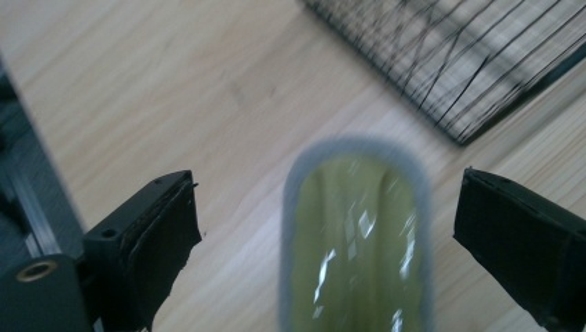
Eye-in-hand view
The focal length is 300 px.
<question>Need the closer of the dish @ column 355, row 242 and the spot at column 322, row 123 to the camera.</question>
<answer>The dish @ column 355, row 242.</answer>
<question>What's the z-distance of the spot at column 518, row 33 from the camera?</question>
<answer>Around 17.6 centimeters.</answer>
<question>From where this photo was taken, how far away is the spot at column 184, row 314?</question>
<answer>Around 18.6 centimeters.</answer>
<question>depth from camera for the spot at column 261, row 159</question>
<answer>Around 19.7 centimeters.</answer>
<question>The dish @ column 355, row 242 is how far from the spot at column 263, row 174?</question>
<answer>Around 7.9 centimeters.</answer>
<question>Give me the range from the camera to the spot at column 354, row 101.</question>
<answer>Around 19.2 centimeters.</answer>
